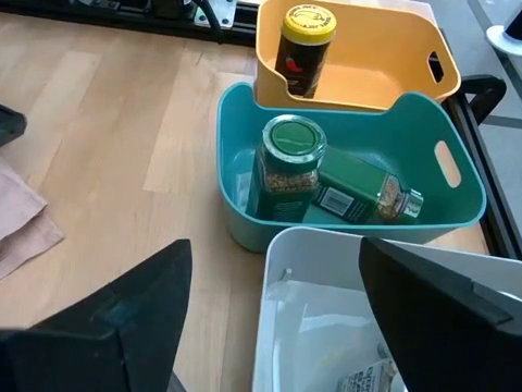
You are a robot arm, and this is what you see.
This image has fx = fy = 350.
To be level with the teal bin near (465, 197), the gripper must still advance 168 mm.
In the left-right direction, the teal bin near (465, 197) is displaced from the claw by 171 mm right.
